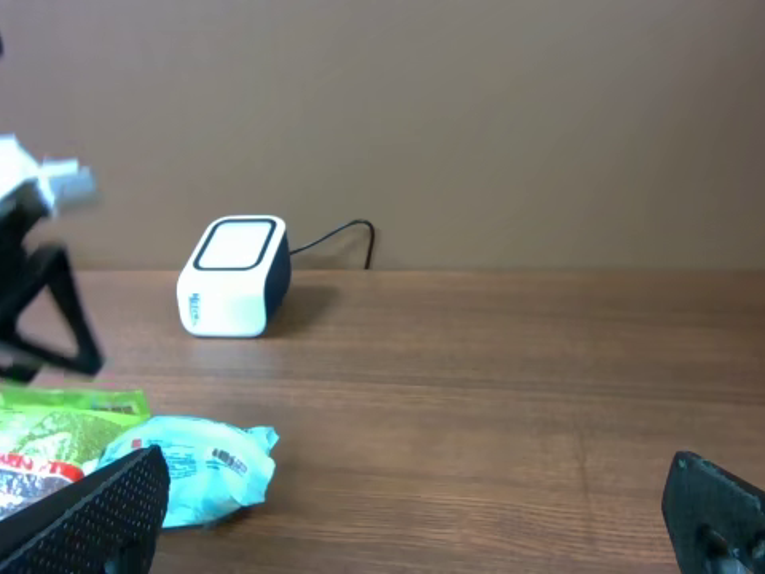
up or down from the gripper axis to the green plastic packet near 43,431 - Down.
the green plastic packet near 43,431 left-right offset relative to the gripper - 9.7 inches to the left.
